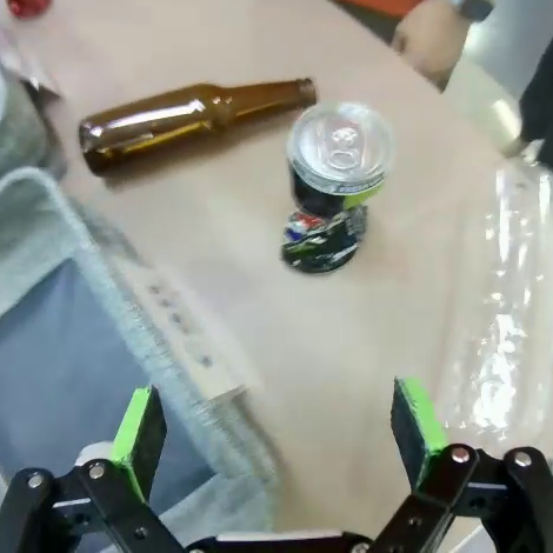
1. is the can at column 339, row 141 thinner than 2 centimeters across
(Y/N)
N
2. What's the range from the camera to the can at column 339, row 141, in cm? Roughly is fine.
21 centimeters
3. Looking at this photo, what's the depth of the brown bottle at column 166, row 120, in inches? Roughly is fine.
12 inches
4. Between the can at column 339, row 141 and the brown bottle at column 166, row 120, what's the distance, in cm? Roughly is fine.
16 centimeters
